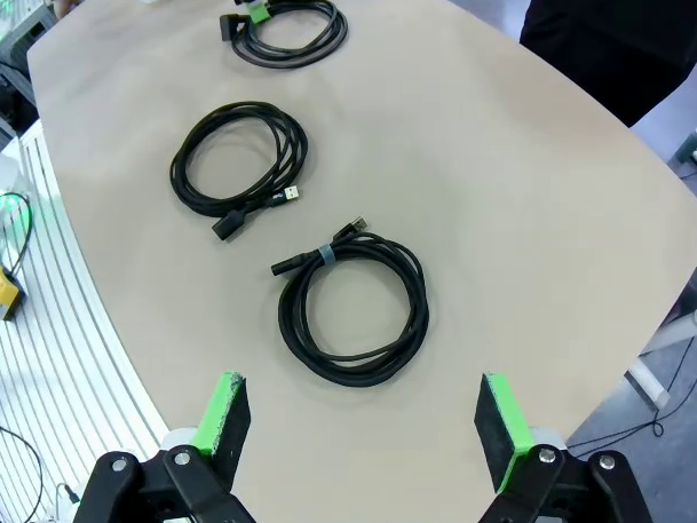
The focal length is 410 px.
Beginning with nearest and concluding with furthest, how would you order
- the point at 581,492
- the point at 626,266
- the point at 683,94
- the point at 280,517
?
the point at 581,492, the point at 280,517, the point at 626,266, the point at 683,94

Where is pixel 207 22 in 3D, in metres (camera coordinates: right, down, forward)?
(-0.224, -0.383, 0.556)

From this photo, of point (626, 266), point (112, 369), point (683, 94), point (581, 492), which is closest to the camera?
point (581, 492)

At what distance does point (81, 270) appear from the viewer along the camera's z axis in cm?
59.9

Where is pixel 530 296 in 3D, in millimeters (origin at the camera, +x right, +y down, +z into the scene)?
(166, 32, 351)

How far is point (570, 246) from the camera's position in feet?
1.186

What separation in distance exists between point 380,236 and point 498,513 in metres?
0.328

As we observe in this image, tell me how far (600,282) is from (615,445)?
3.451 feet

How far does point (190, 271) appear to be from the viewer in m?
0.403

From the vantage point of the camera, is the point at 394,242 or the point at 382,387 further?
the point at 394,242

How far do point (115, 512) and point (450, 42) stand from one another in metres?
0.556

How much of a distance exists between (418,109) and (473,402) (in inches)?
12.27

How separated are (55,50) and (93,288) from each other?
0.537 m

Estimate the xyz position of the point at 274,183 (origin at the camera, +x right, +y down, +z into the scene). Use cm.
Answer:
(-7.7, -8.0, 41.6)

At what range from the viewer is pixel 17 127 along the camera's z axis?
1668mm

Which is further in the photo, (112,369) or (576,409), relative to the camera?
(112,369)

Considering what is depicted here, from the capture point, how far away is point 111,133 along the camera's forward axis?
497 mm

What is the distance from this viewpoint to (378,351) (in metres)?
0.329

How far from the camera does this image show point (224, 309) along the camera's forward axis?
38.4cm

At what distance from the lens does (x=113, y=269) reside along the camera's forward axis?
418mm

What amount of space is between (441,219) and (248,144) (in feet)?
0.755

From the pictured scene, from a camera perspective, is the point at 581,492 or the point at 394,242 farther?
the point at 394,242

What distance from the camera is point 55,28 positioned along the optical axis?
68.1cm
